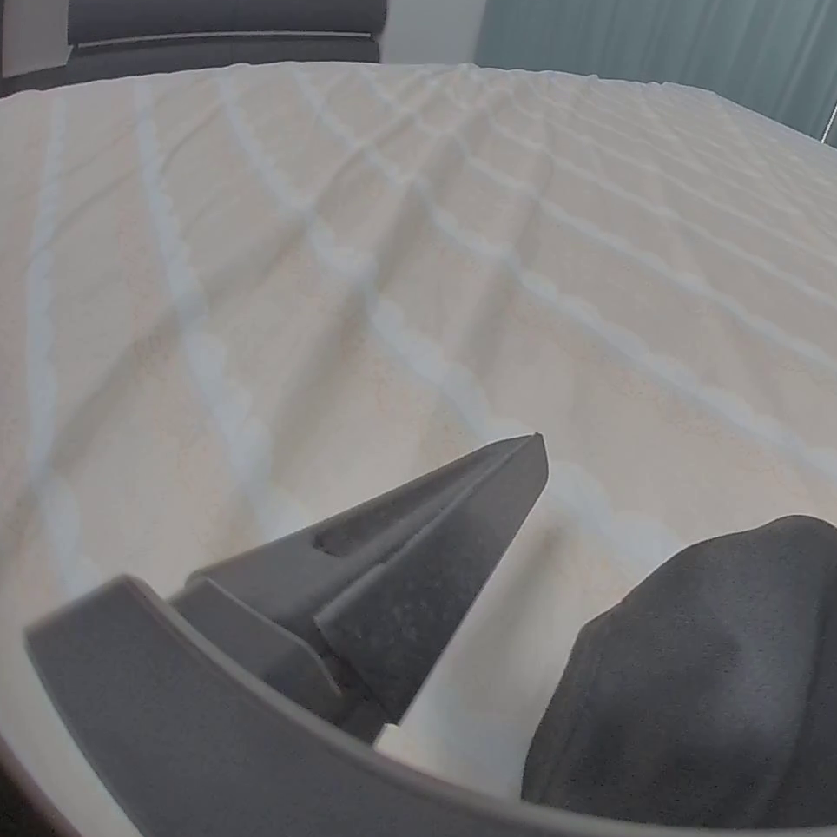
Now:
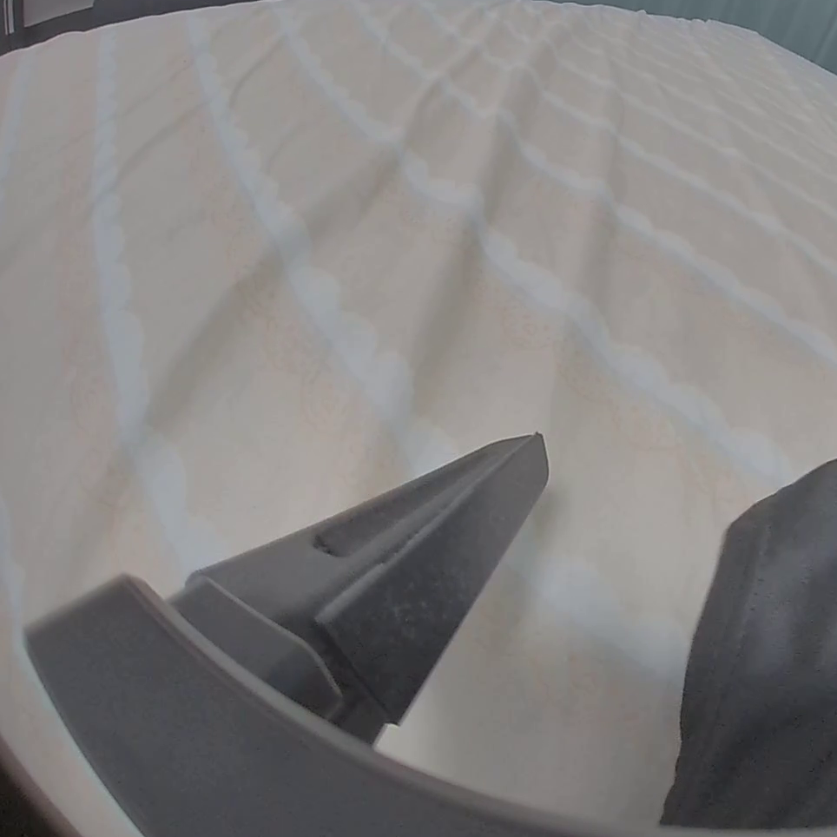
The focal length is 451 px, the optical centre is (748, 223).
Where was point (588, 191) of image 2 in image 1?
[493, 256]
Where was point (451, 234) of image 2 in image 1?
[340, 302]
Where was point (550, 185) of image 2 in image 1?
[453, 251]
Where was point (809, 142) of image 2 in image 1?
[753, 196]
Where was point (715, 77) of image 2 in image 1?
[660, 137]
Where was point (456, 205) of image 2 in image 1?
[351, 273]
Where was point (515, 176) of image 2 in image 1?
[418, 243]
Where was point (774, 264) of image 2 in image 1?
[691, 326]
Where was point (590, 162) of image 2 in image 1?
[503, 227]
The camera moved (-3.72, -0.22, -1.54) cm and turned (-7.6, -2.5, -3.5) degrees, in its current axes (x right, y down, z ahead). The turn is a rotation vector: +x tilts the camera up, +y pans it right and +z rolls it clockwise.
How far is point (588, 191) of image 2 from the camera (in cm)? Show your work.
In image 1: (493, 256)
Lens distortion: too large to triangulate
Estimated depth ≈ 24.2 cm
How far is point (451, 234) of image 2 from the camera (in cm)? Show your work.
In image 1: (340, 302)
Lens distortion: too large to triangulate
Estimated depth ≈ 17.0 cm
